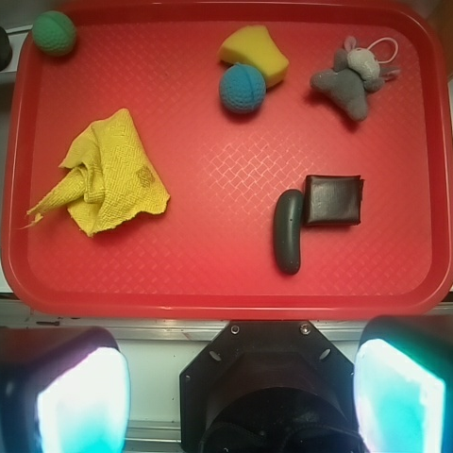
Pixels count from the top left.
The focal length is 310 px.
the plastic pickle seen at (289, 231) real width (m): 0.02
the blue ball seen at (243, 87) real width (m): 0.04
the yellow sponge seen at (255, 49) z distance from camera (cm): 27
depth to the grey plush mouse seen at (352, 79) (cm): 26
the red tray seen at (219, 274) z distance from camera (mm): 279
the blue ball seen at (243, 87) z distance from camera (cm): 26
